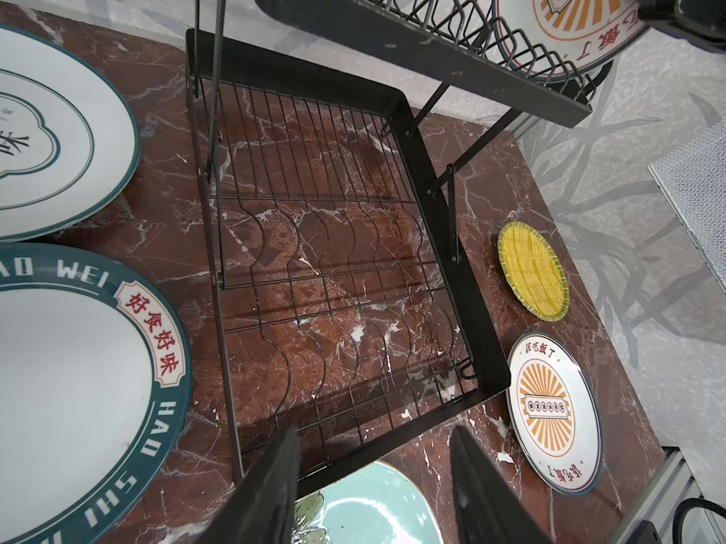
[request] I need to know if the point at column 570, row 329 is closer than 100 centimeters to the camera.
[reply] Yes
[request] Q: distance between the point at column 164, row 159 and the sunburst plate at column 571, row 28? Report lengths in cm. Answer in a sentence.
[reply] The direct distance between the point at column 164, row 159 and the sunburst plate at column 571, row 28 works out to 38.5 centimeters.
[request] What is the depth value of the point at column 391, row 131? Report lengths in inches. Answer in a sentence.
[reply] The z-distance from the camera to the point at column 391, row 131 is 19.0 inches.
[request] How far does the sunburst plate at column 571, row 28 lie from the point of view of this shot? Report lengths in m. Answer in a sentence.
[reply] From the viewpoint of this photo, the sunburst plate at column 571, row 28 is 0.229 meters away.
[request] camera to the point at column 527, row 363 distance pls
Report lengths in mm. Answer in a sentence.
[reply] Relative to the camera, the point at column 527, row 363 sits at a depth of 453 millimeters.
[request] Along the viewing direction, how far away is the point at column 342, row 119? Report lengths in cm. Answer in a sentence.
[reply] The distance from the camera to the point at column 342, row 119 is 47.2 centimeters.
